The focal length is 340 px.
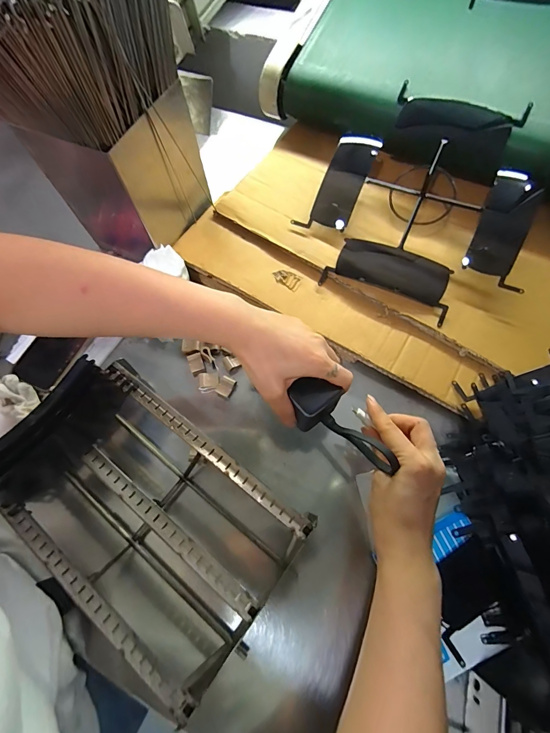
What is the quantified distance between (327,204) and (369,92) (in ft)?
0.539

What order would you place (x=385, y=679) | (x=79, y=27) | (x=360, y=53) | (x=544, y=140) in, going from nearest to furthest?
1. (x=385, y=679)
2. (x=79, y=27)
3. (x=544, y=140)
4. (x=360, y=53)

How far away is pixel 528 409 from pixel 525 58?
49.3cm

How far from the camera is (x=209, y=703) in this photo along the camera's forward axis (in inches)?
17.84

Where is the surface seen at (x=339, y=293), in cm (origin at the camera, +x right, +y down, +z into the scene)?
(9.2, -10.5, 49.3)

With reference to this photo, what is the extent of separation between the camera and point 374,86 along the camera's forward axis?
533mm

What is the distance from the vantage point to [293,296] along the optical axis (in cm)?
49.5

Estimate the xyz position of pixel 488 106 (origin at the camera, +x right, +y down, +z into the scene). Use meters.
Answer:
(0.300, -0.366, 0.479)

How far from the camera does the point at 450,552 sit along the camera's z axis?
1.196 feet

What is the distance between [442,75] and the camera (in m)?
0.502

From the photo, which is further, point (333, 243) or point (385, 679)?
point (333, 243)

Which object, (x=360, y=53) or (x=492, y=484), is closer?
(x=492, y=484)

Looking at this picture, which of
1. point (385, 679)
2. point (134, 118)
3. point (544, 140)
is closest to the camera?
point (385, 679)

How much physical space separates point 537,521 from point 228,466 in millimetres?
312

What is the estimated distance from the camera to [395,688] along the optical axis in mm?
238

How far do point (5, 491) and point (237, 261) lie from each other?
0.401m

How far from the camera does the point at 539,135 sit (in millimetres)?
464

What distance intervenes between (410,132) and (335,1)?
0.264 meters

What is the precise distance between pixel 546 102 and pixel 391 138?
0.651 ft

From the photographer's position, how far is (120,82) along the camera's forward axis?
1.179 feet

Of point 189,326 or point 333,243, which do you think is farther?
point 333,243

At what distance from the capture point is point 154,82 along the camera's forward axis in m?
0.393

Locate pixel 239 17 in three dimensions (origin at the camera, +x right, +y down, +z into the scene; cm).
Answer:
(-8.0, -79.3, 77.6)
